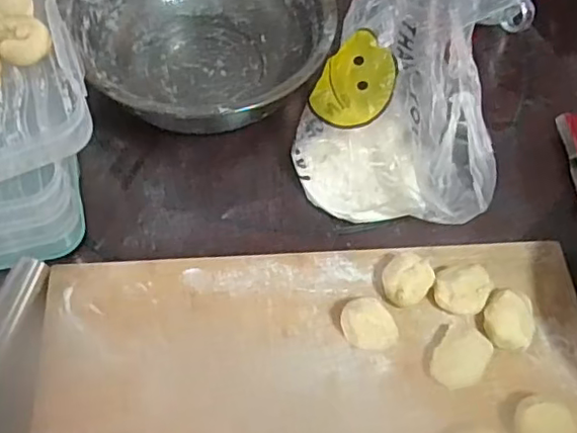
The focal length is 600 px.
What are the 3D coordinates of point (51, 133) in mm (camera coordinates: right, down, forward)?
(-205, -72, 521)

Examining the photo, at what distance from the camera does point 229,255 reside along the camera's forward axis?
594mm

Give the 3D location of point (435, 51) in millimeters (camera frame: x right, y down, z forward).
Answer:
(152, -171, 622)

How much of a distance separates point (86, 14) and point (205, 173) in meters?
0.224

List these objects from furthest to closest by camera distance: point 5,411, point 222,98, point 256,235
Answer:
point 222,98
point 256,235
point 5,411

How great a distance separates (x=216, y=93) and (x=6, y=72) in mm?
231

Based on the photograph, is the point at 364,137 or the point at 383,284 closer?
the point at 383,284

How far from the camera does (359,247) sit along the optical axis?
62.1 cm

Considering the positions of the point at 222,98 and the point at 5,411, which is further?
the point at 222,98

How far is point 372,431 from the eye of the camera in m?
0.520

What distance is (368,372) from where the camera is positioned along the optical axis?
21.23 inches

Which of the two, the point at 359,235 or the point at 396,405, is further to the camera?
the point at 359,235

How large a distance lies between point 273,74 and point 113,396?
399mm

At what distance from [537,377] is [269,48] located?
1.542 ft

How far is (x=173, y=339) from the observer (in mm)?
542

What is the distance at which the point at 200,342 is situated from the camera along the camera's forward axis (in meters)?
0.542

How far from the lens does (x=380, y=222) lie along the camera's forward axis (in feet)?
2.024

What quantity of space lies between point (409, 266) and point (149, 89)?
0.359 metres

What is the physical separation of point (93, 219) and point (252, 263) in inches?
6.73

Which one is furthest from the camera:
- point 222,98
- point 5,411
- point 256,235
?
point 222,98

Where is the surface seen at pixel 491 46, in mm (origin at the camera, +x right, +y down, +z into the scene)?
(261, -219, 775)

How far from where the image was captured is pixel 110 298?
555 mm

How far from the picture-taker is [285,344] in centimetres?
54.5
